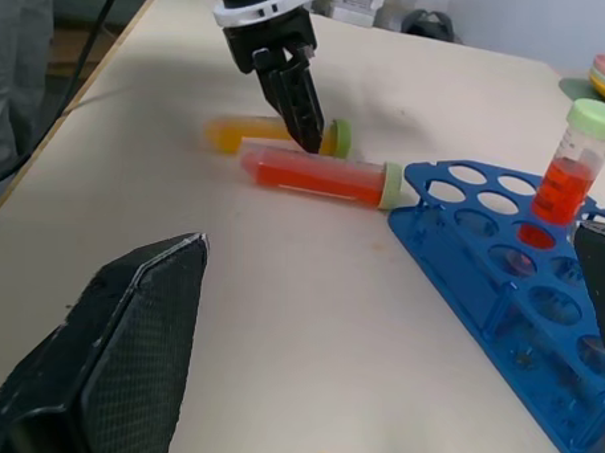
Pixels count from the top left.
depth at the point at (1, 150) ... 0.905m
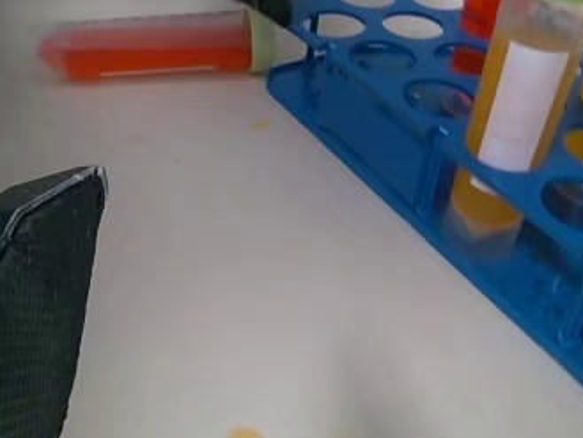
depth at the point at (357, 195) ... 0.290m
